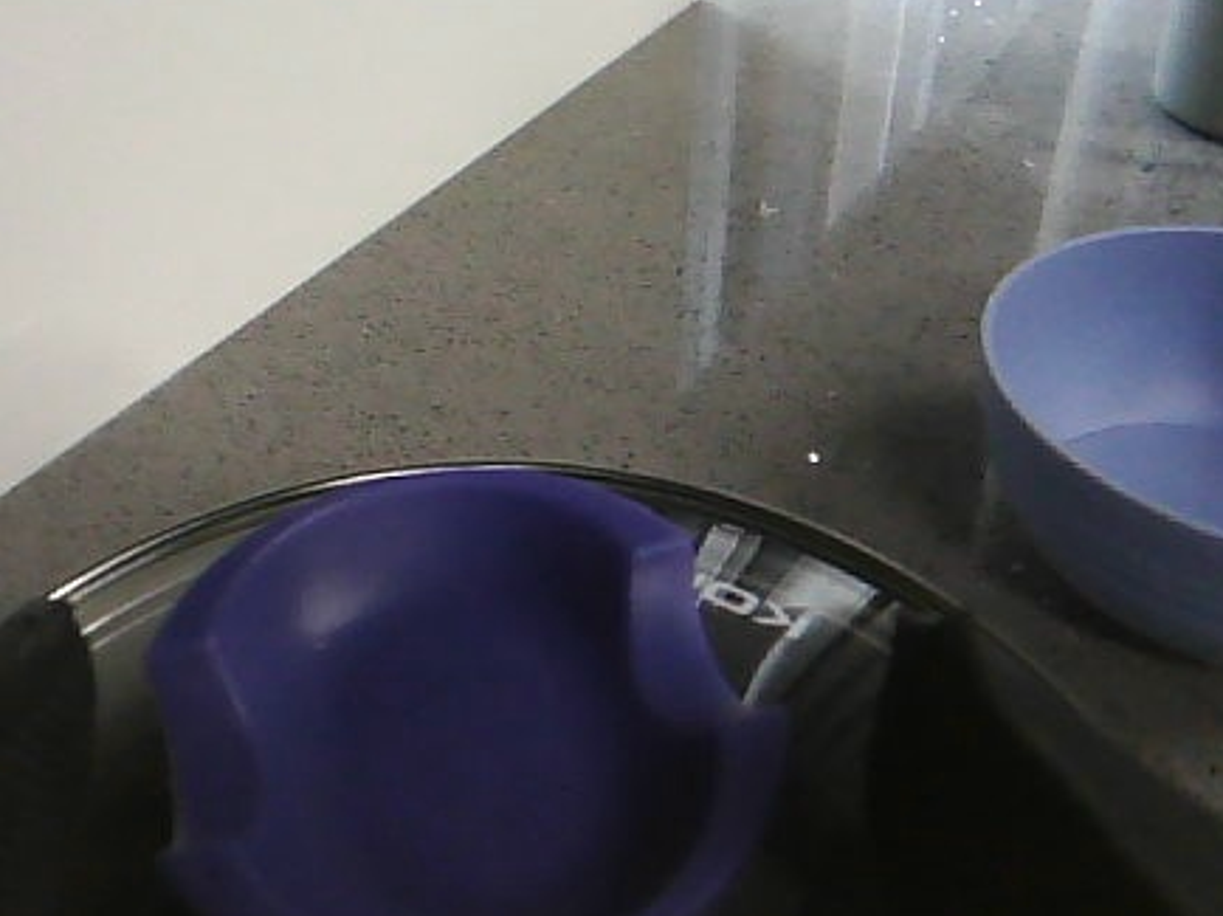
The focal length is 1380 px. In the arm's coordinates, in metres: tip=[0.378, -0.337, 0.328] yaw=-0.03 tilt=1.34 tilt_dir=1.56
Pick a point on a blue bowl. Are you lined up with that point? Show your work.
Blue bowl: at (1190, 381)
Spot straight below the gripper: (500, 822)
Error right in the image ≈ 0.210 m
Error up in the image ≈ 0.271 m
Image right, in the arm's axes = (cos(yaw), sin(yaw)) = (cos(-0.03), sin(-0.03)) = (1.000, -0.030)
Image up, in the arm's axes = (-sin(yaw), cos(yaw)) = (0.030, 1.000)
Move = error right × image right + error up × image up = 0.210 × (1.000, -0.030) + 0.271 × (0.030, 1.000) = (0.218, 0.265) m
New position = tip + move = (0.378, -0.337) + (0.218, 0.265) = (0.596, -0.072) m
Length of the move = √(0.218² + 0.265²) = 0.343 m
Lined up (within 0.02 m)? 0.343 ≥ 0.02, so no
